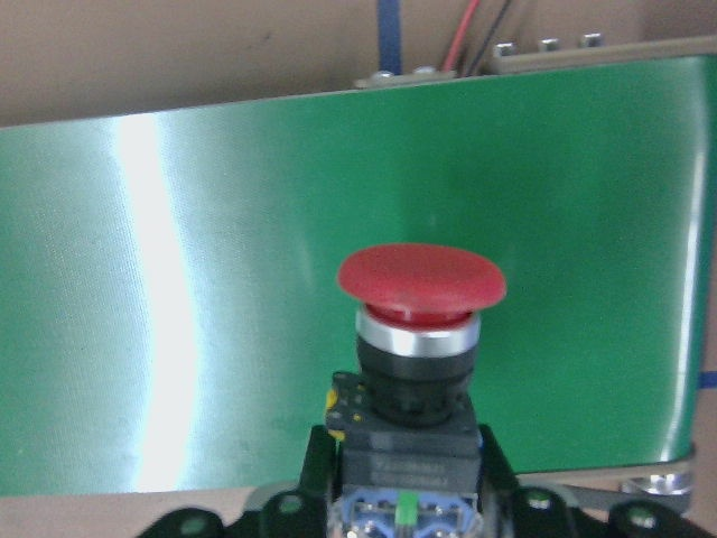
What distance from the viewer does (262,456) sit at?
211 millimetres

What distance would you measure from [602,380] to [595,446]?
0.028 meters

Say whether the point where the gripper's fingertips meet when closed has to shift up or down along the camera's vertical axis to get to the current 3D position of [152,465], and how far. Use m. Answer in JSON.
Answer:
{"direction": "down", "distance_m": 0.023}

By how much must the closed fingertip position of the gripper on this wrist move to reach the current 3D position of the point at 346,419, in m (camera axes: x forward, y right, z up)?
(-0.028, -0.015, 0.020)

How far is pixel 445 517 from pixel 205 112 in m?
0.143

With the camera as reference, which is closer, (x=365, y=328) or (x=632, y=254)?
(x=365, y=328)

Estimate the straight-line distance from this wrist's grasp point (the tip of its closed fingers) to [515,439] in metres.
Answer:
0.067

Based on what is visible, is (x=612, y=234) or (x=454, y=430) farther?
(x=612, y=234)

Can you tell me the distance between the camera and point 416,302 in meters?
0.121

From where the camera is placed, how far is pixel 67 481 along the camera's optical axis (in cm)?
21.7

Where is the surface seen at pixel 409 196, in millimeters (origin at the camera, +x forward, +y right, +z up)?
(183, 17, 25)

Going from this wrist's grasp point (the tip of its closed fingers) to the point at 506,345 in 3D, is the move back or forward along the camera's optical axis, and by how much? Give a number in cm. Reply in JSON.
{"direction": "forward", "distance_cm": 3.6}

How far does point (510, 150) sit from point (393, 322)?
0.280 feet

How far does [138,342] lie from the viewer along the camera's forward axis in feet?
0.663

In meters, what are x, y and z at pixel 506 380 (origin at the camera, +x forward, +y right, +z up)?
(0.200, 0.056, -0.043)

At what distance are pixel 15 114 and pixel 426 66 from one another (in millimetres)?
199

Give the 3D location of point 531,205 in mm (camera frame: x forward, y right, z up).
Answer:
(182, 59, 22)

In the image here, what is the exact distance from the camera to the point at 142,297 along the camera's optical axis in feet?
0.647

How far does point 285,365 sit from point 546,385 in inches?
3.96

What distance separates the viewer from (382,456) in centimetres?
12.7

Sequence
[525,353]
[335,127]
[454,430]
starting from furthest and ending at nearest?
1. [525,353]
2. [335,127]
3. [454,430]

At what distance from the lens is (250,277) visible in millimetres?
193

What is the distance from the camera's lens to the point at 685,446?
0.665 feet

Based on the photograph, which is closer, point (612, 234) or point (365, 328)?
point (365, 328)

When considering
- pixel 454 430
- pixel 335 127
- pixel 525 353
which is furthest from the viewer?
pixel 525 353

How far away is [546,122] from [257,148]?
98mm

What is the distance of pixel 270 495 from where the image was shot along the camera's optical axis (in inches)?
4.57
